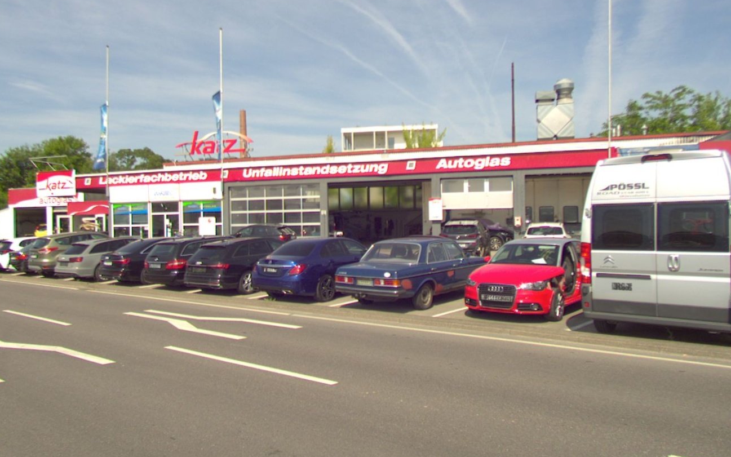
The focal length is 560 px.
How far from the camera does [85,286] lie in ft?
54.9

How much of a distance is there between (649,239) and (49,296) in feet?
43.6

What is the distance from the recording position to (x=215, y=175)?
30.1m

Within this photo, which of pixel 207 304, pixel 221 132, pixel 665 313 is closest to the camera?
pixel 665 313

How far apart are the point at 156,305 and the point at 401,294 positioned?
5368 millimetres

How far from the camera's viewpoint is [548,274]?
1027 centimetres

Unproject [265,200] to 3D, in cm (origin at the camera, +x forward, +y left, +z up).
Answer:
(3546, 640, 173)

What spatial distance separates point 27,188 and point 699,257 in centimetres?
6228

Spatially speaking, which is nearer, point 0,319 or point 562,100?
point 0,319

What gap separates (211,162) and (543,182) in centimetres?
2059

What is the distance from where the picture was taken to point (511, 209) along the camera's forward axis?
32437 mm

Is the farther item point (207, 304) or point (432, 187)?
point (432, 187)

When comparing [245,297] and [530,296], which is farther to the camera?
[245,297]

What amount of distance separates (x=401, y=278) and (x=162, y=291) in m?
6.90

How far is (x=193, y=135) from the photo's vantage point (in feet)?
122

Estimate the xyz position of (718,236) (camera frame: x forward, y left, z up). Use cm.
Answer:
(957, -556, -11)

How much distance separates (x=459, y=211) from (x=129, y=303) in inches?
925

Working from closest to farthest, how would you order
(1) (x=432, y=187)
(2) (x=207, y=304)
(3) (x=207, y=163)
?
(2) (x=207, y=304) < (1) (x=432, y=187) < (3) (x=207, y=163)

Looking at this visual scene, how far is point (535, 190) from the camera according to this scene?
31.8 metres

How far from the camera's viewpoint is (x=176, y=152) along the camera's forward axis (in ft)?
122

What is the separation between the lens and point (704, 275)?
7.91 meters

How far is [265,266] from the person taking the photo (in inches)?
510

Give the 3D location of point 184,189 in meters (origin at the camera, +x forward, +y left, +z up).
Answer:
(30.61, 10.18, 2.13)
